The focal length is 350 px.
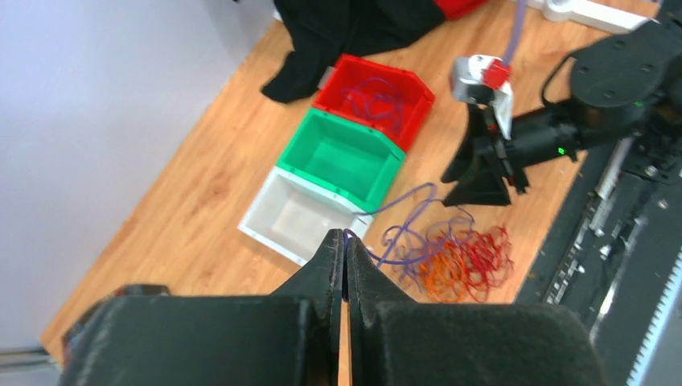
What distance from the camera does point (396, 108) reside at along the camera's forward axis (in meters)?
0.65

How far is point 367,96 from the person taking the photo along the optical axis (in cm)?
67.6

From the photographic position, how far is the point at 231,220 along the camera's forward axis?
25.95 inches

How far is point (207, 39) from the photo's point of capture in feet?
2.28

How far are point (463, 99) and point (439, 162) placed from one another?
11.20 inches

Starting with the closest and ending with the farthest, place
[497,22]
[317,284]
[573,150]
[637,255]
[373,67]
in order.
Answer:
[317,284] < [573,150] < [637,255] < [373,67] < [497,22]

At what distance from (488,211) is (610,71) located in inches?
12.58

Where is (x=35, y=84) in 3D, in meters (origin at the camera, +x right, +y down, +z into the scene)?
(-0.453, -0.164, 0.499)

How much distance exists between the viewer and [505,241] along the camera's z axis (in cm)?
53.1

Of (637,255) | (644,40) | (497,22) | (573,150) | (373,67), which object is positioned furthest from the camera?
(497,22)

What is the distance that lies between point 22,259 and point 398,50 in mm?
781

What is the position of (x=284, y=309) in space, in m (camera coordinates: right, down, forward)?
(-0.006, 0.011, 0.034)

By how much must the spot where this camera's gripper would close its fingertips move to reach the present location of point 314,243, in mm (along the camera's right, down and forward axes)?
(-57, 62, 453)

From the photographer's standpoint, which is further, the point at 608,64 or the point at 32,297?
the point at 32,297

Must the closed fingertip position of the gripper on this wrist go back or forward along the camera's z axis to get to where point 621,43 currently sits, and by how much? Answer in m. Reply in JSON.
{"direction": "forward", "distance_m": 0.107}

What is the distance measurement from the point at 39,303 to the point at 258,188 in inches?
18.22

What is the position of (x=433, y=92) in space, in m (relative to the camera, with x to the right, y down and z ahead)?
(0.161, -0.196, 0.649)

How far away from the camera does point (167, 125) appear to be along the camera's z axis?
0.70 metres

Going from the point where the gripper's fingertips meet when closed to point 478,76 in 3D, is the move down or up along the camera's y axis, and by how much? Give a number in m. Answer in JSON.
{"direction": "up", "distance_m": 0.124}

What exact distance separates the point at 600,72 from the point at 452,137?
1.145ft

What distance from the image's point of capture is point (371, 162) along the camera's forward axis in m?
0.63

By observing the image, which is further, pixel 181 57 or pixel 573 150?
pixel 181 57

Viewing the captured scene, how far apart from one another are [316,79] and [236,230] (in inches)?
12.97

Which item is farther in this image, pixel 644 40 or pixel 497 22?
pixel 497 22

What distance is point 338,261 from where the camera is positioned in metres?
0.11

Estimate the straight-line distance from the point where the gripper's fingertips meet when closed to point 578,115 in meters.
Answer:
0.26

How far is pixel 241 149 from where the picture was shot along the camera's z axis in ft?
2.33
